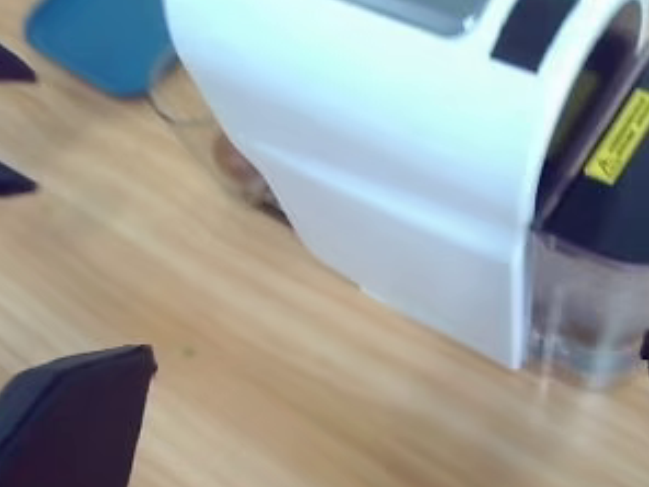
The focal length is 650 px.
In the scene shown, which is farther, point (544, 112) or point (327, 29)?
point (327, 29)

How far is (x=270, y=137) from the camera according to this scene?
1.152ft

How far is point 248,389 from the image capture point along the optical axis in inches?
17.45

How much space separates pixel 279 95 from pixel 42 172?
35.0 cm

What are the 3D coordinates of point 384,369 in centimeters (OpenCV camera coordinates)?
(3.9, 8.2, 42.5)

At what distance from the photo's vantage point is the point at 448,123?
25.7cm

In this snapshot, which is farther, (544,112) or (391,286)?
(391,286)

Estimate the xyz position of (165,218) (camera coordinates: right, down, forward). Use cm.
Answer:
(-12.1, -1.7, 53.5)

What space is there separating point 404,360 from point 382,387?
23 millimetres

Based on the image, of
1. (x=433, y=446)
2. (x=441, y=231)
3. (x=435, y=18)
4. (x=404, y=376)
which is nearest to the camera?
(x=435, y=18)

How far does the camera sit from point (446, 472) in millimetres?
378

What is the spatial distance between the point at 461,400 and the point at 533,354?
5.4 centimetres

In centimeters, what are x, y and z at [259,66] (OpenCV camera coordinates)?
(-2.7, -7.4, 31.0)

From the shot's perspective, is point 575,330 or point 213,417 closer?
point 575,330

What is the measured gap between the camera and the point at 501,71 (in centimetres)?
24.1

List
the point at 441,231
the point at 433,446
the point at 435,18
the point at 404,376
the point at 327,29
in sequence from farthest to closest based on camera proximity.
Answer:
the point at 404,376 → the point at 433,446 → the point at 441,231 → the point at 327,29 → the point at 435,18

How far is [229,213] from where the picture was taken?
0.52 meters

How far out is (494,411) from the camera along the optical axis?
1.281 ft

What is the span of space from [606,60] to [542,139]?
0.08 meters

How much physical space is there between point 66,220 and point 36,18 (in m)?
0.22

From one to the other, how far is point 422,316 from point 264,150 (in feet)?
0.48

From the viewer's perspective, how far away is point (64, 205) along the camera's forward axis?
0.57 m

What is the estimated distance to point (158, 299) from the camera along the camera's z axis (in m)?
0.50
